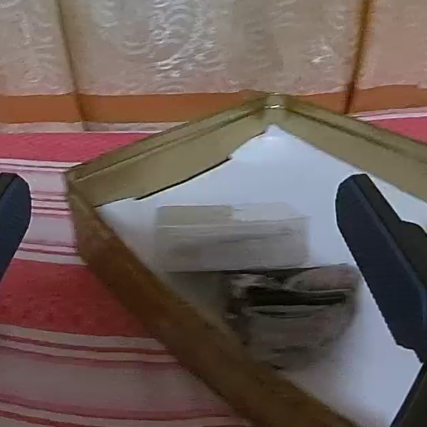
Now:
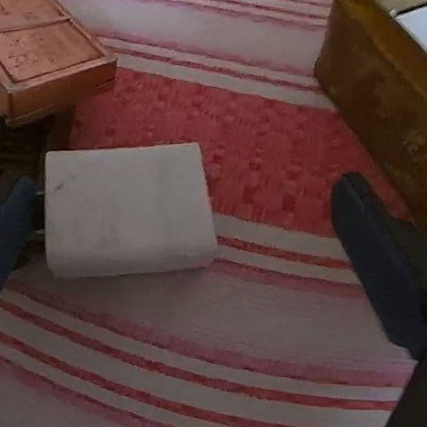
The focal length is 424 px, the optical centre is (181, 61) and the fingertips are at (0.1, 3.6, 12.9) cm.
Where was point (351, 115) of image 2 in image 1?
[94, 268]
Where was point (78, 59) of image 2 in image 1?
out of view
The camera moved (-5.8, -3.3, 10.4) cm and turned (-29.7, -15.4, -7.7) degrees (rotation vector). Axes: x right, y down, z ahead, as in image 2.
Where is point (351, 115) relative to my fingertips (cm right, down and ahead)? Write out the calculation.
Same point in image 1: (94, 268)
Lens distortion: too large to triangulate
Depth ≈ 15.2 cm
Right of the camera ≈ 6.5 cm
Down from the camera ≈ 2.1 cm
From the fingertips = (right, down, depth) - fingertips = (6.5, 2.1, 15.2) - (0.1, 3.6, 12.9) = (6.4, -1.5, 2.3) cm
Would the fingertips close on that exact spot? no
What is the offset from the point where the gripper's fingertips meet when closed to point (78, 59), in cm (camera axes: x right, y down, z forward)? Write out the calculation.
Same point in image 1: out of view, so can't triangulate
Depth ≈ 14.3 cm
Right of the camera = (x - centre x) * depth / focal length = (78 - 181) * 14.3 / 424 = -3.5 cm
Down from the camera = (y - centre y) * depth / focal length = (59 - 61) * 14.3 / 424 = -0.1 cm
From the fingertips = (right, down, depth) - fingertips = (-3.5, -0.1, 14.3) - (0.1, 3.6, 12.9) = (-3.6, -3.7, 1.4) cm
Would the fingertips close on that exact spot? no
